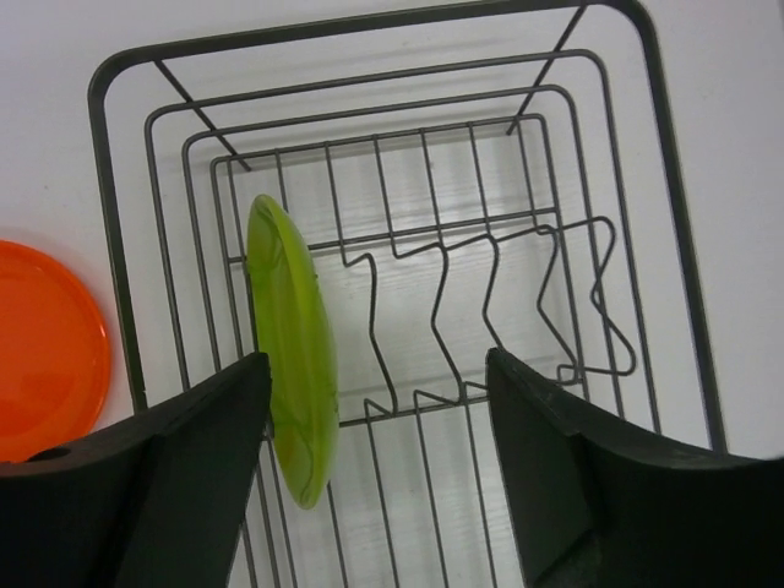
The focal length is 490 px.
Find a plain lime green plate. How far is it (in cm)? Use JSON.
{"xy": [292, 324], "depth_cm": 18.6}
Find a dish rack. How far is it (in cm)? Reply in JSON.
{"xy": [461, 162], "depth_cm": 32.3}
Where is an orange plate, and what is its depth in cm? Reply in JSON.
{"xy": [55, 360], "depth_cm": 30.2}
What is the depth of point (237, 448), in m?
0.114
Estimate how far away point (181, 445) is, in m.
0.087
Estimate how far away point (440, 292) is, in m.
0.320
